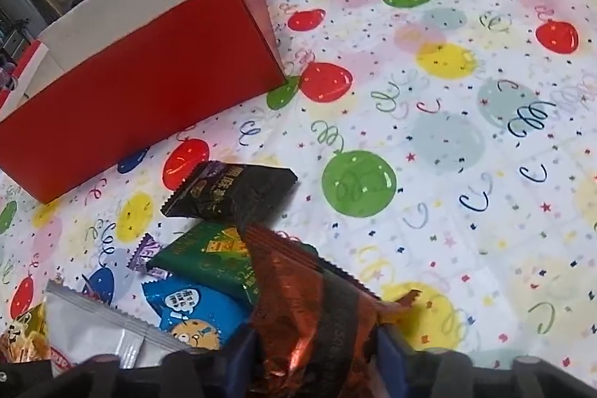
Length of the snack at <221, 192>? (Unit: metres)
Estimated 0.067 m.
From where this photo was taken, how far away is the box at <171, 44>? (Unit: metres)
Estimated at 0.268 m.
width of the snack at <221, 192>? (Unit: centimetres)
3.5 cm wide.
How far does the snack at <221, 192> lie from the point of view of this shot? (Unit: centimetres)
23.5 cm or so.
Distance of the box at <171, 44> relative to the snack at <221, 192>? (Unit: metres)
I get 0.127 m.
